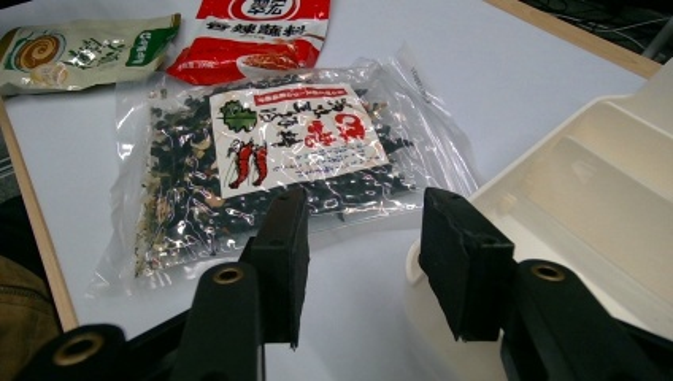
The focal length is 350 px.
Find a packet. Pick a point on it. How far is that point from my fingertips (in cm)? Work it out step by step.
Where the fingertips would meet: at (363, 210), depth ≈ 11.2 cm
Packet: at (261, 37), depth ≈ 36.8 cm
Forward = object depth - fingertip depth = 36.8 - 11.2 = 25.6 cm
Right of the fingertips ≈ -8.9 cm
Down from the fingertips ≈ -17.1 cm
Total distance = sqrt(forward^2 + right^2 + down^2) = sqrt(25.6^2 + (-8.9)^2 + (-17.1)^2) = 32.0 cm
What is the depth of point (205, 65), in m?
0.328
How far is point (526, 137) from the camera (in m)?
0.294
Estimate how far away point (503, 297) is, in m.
0.072
